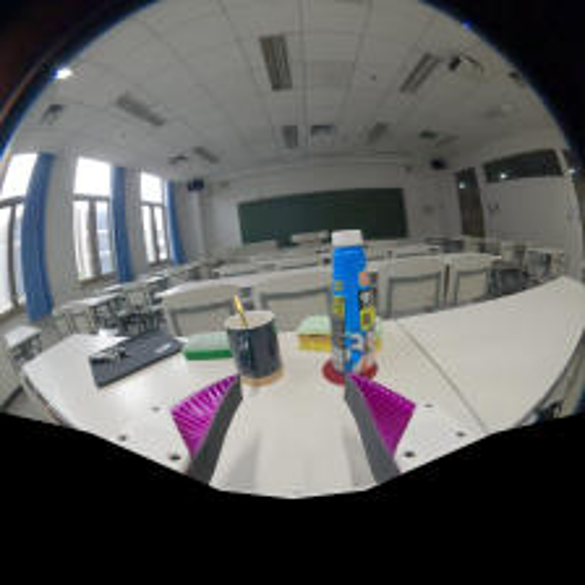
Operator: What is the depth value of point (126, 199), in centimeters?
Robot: Roughly 319.2 cm.
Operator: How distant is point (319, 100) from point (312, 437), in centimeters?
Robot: Roughly 359.6 cm.
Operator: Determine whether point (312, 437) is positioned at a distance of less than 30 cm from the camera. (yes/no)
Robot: Yes.
